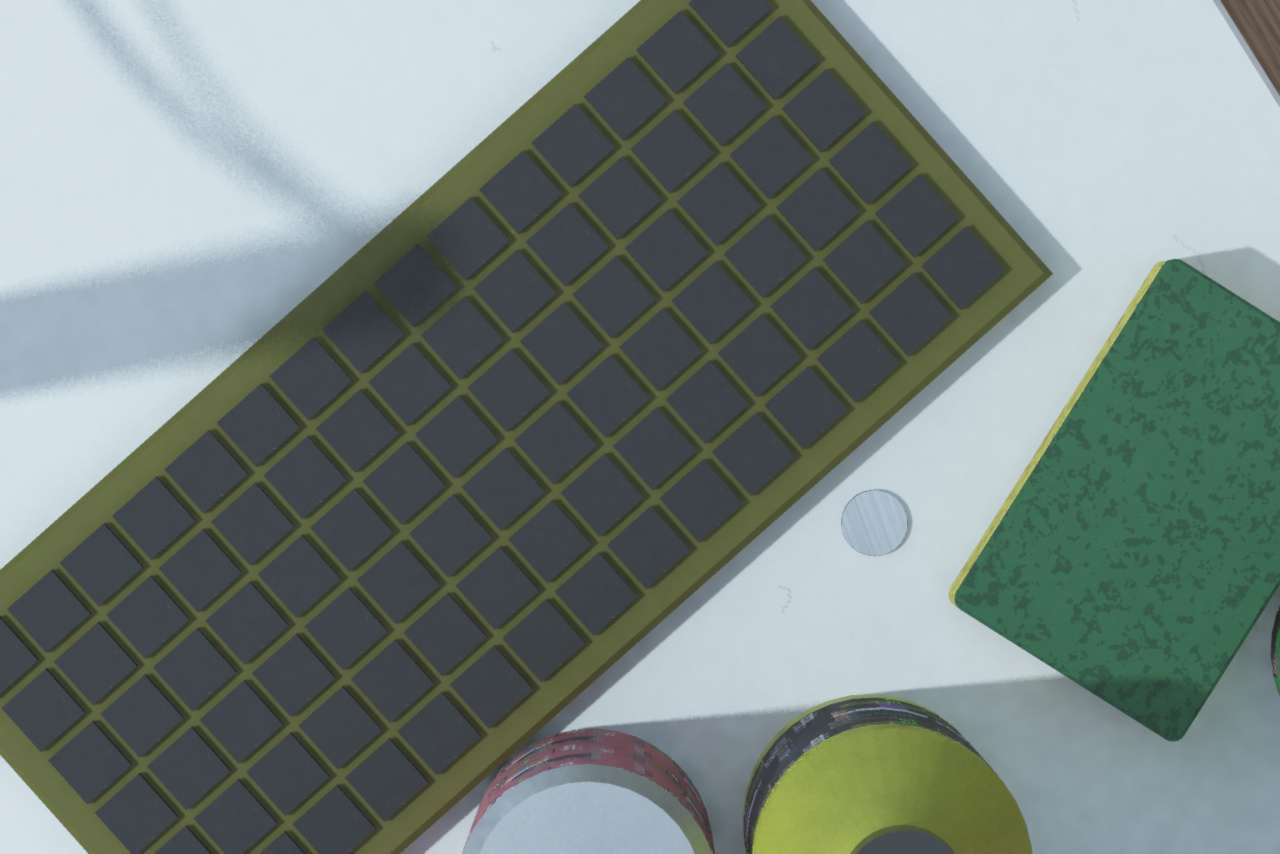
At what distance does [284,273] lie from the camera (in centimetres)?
127.1

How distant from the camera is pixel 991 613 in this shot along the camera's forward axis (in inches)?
48.89

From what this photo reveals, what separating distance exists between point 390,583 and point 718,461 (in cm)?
9.5

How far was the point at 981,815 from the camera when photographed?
113.5 cm

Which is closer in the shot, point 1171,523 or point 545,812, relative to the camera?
point 545,812

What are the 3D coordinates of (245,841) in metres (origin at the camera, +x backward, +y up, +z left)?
(-1.256, -0.112, 0.107)

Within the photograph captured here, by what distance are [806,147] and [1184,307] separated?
0.111 metres

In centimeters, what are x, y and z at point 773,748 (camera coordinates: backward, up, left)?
(-124.6, -8.6, -3.6)

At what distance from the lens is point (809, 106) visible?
4.113 ft

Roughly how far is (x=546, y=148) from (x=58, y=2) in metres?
0.141

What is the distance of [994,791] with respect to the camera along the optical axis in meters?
1.144

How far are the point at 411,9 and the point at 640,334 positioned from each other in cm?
11.0

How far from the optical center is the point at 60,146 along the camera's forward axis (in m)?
1.271

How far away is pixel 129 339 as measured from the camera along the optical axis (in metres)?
1.271

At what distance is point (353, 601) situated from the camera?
49.42 inches

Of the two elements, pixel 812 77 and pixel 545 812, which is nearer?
pixel 545 812
